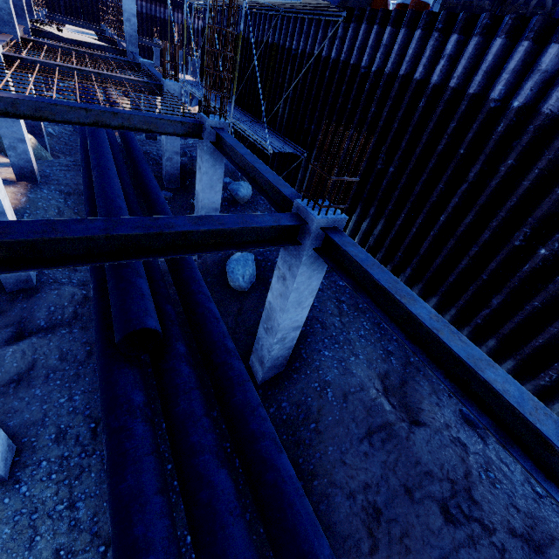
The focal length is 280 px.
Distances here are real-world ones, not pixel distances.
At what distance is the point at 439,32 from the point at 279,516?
9.66 m

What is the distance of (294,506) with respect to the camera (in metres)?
3.64

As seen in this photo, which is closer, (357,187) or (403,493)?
(403,493)

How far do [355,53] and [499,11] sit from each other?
3383 mm

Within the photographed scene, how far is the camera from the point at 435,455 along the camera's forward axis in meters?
5.08

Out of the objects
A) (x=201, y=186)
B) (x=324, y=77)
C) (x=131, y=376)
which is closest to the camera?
(x=131, y=376)

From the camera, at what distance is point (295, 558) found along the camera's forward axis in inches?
130

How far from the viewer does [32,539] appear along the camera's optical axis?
4.03 meters

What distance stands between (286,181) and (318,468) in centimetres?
1051

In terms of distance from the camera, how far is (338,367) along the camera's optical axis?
6.41m

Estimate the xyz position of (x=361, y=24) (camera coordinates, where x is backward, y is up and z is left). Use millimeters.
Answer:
(-8070, 7352, -2358)

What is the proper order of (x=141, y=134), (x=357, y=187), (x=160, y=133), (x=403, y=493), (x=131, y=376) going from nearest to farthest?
1. (x=131, y=376)
2. (x=403, y=493)
3. (x=160, y=133)
4. (x=357, y=187)
5. (x=141, y=134)

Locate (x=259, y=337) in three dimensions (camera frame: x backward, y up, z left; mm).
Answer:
(-6117, -1271, 430)

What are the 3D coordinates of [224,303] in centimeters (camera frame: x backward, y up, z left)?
(-809, -70, 158)

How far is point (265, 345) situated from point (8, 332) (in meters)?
6.28

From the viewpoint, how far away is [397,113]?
7438mm

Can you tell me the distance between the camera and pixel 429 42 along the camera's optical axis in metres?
6.49

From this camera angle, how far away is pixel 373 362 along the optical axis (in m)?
6.68

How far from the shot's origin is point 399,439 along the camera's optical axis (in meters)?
5.30

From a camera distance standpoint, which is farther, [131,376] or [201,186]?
[201,186]

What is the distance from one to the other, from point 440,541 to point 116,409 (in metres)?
5.33

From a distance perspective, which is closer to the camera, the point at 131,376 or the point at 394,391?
the point at 131,376

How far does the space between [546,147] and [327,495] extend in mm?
7464
